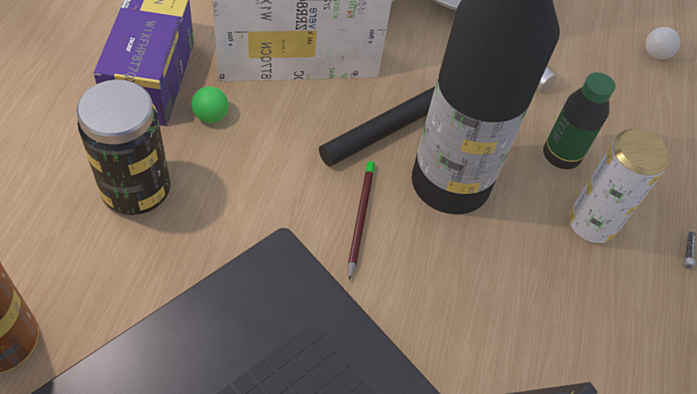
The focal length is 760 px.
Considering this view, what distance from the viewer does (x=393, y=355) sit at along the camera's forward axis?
69.4cm

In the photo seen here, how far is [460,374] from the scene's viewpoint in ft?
2.30

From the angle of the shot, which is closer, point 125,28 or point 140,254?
point 140,254

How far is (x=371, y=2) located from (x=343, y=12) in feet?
0.10

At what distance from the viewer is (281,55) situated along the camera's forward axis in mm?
846

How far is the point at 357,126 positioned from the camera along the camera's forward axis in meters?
0.82

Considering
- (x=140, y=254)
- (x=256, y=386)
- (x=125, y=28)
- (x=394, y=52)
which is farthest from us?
(x=394, y=52)

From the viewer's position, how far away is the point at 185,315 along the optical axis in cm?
69.7

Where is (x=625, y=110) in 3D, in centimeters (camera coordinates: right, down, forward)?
(33.1, -10.3, 90.2)

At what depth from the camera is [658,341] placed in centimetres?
73.9

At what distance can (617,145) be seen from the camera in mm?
697

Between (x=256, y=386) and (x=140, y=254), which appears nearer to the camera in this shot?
(x=256, y=386)

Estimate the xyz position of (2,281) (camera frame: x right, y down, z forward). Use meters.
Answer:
(-0.269, 0.066, 0.588)

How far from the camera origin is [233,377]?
0.67m

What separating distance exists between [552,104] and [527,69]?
297 millimetres

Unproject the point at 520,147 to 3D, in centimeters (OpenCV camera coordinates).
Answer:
(19.5, -5.6, 85.7)

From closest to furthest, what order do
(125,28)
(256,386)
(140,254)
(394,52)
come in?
(256,386)
(140,254)
(125,28)
(394,52)

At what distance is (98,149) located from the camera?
2.197ft

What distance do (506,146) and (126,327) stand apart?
1.290ft

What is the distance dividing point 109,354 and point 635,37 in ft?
2.43

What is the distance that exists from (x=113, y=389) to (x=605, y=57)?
2.276ft

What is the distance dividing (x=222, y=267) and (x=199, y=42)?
312mm
